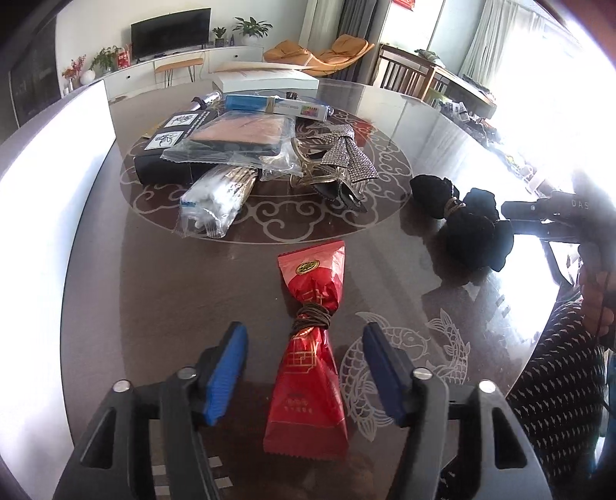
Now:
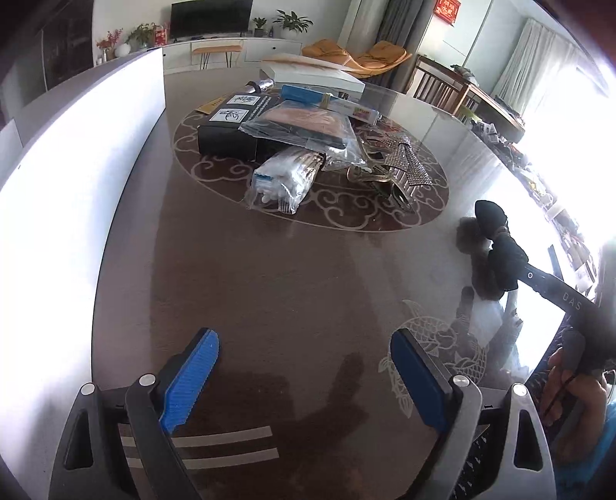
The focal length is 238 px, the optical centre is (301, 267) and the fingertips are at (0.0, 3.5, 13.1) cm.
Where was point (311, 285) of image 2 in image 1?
[249, 310]
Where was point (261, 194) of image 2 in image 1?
[193, 220]
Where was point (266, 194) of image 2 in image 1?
[198, 220]
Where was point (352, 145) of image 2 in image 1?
[287, 149]
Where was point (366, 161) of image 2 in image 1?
[301, 164]
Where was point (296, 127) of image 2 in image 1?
[222, 142]
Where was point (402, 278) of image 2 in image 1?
[357, 287]
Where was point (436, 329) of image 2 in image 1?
[400, 339]
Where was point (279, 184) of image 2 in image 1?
[202, 209]
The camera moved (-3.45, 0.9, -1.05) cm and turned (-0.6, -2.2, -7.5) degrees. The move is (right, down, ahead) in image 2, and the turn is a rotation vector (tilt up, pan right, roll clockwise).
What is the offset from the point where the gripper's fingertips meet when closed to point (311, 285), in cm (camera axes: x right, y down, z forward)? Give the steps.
Match in image 1: (249, 310)
Lens distortion: small
Without the rotation = (249, 310) rotated by (0.6, 2.2, 7.5) degrees = (254, 301)
Disparity in x = 254 - 311 = -57 px
Pixels from centre = 254 - 301 = -47 px
Depth = (focal length · move right - pixels from centre · move ahead) / disparity = (238 · (-3.45) - (-47) · (-1.05)) / (-57) = (-821.1 - 49.35) / (-57) = -870.45 / (-57) = 15.3 cm
Right of the camera = (x - centre x) · depth / focal length = (311 - 301) · 15.3 / 238 = 0.6 cm
Down from the camera = (y - centre y) · depth / focal length = (285 - 267) · 15.3 / 238 = 1.2 cm
From the fingertips = (right, down, depth) - fingertips = (0.6, 1.2, 15.3) - (0.0, 3.5, 13.1) = (0.6, -2.3, 2.2) cm
Between the fingers? no
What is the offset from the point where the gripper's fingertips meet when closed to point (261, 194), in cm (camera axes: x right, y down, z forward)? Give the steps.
Match in image 1: (193, 220)
Lens distortion: too large to triangulate
Depth ≈ 16.1 cm
Right of the camera ≈ -2.8 cm
Down from the camera ≈ -5.2 cm
From the fingertips = (right, down, depth) - fingertips = (-2.8, -5.2, 16.1) - (0.0, 3.5, 13.1) = (-2.8, -8.7, 3.0) cm
Between the fingers? no
